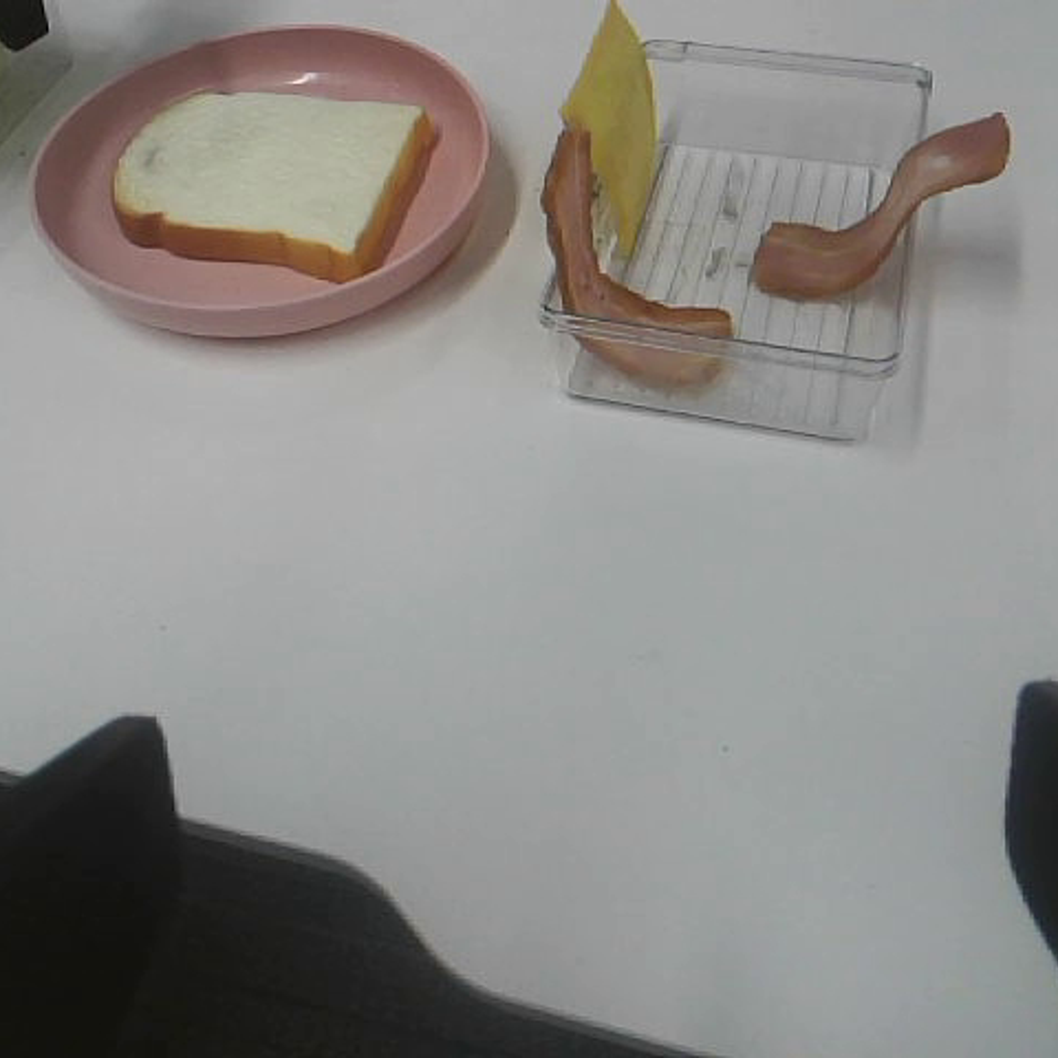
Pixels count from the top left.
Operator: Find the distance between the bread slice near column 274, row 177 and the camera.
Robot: ~48.7 cm
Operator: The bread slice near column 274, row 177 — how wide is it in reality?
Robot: ~13.1 cm
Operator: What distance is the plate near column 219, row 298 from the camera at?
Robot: ~47.2 cm
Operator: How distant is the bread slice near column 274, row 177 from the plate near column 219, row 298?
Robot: ~6.1 cm
